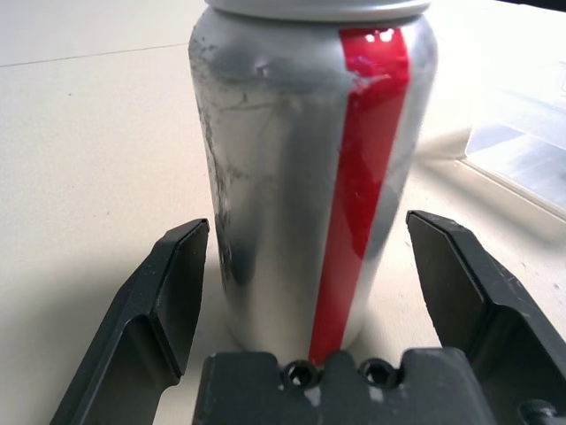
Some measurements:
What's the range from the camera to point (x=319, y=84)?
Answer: 6.2cm
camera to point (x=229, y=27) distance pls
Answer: 6.4cm
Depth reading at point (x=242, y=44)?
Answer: 6.2cm
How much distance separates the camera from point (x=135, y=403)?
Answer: 7.8cm
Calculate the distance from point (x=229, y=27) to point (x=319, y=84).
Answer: 2.0cm
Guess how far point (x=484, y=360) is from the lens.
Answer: 7.9cm
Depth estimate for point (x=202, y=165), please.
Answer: 21.9cm
